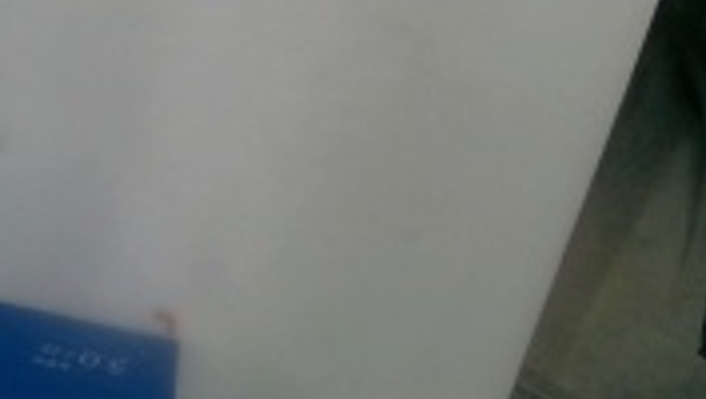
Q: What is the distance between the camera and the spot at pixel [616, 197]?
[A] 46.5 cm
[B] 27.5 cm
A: [A]
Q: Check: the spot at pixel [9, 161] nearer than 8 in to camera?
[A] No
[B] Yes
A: [A]
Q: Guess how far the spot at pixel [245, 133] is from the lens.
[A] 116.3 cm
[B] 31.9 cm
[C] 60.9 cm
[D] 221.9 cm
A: [B]
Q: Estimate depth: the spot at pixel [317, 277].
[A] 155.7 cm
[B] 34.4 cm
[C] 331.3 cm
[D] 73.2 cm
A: [B]
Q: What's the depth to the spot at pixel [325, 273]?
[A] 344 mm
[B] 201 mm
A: [A]
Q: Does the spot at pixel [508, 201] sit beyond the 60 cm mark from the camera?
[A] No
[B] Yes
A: [A]
